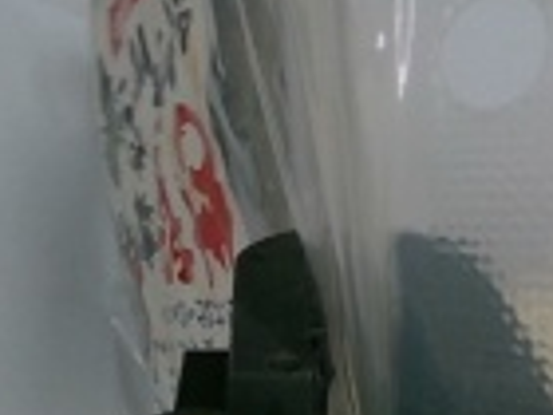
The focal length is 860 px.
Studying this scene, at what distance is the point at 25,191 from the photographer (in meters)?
0.313

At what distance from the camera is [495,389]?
0.066 meters

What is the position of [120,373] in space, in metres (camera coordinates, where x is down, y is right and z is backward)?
(0.058, -0.055, -0.299)

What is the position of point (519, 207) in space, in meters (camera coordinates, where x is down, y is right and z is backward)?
(0.000, 0.019, -0.069)

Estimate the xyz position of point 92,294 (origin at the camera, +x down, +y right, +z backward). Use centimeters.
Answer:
(3.1, -6.6, -30.6)

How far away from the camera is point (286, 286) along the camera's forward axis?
96 millimetres

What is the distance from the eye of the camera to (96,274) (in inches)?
12.16

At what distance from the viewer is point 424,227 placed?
0.073m

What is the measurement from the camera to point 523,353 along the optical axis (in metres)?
0.066

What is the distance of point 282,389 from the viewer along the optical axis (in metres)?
0.083

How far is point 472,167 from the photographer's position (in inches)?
2.82

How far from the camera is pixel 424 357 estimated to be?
71 mm

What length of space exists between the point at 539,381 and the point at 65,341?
255mm

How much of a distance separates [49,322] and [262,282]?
22.0 centimetres
